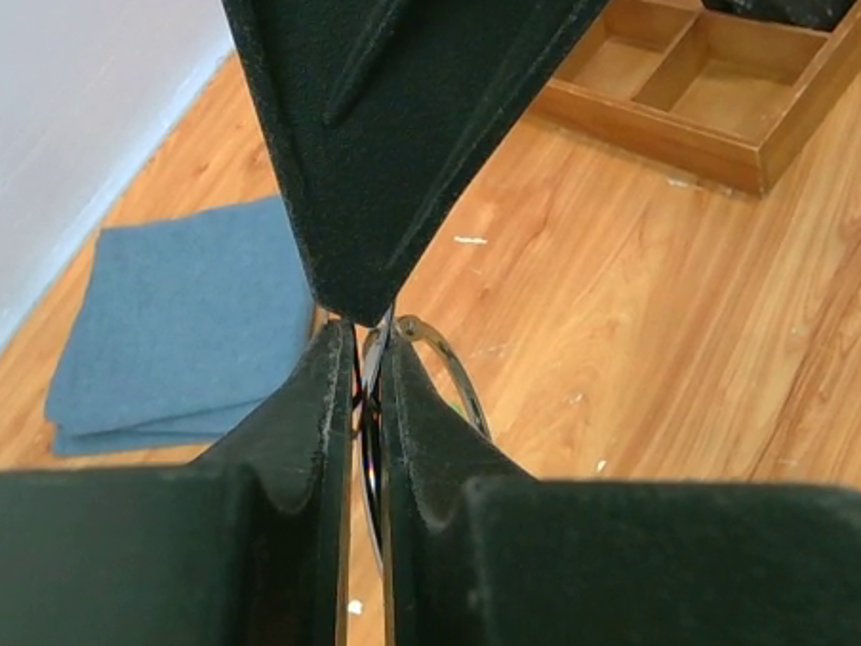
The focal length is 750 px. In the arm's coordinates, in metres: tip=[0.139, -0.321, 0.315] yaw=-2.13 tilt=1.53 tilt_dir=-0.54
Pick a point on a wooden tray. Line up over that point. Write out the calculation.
Wooden tray: at (722, 96)
Spot straight below the gripper: (647, 629)
Offset right in the picture ≈ 0.115 m
Offset up in the picture ≈ 0.315 m
Picture right, in the arm's axes = (cos(yaw), sin(yaw)) = (cos(-2.13), sin(-2.13)) = (-0.531, -0.848)
Picture up, in the arm's axes = (-sin(yaw), cos(yaw)) = (0.848, -0.531)
Move = offset right · picture right + offset up · picture up = 0.115 · (-0.531, -0.848) + 0.315 · (0.848, -0.531) = (0.206, -0.265) m
Target = tip + move = (0.139, -0.321) + (0.206, -0.265) = (0.345, -0.586) m
Length of the move = √(0.206² + (-0.265)²) = 0.336 m
Already lined up (within 0.02 m)? 0.336 ≥ 0.02, so no
